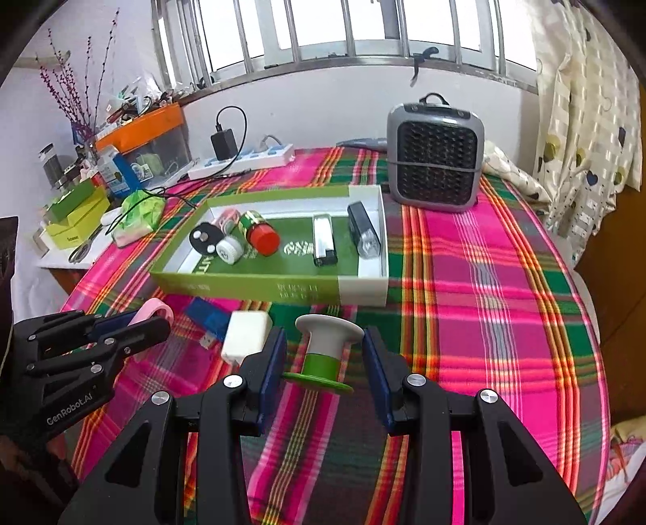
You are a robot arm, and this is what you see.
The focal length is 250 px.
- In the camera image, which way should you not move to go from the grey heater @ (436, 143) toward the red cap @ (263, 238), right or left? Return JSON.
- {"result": "right"}
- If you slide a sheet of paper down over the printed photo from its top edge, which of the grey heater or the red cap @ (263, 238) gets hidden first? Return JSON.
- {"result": "the grey heater"}
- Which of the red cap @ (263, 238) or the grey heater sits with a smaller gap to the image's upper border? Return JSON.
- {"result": "the grey heater"}
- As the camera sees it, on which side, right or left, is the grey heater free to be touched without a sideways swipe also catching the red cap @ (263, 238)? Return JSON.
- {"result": "right"}
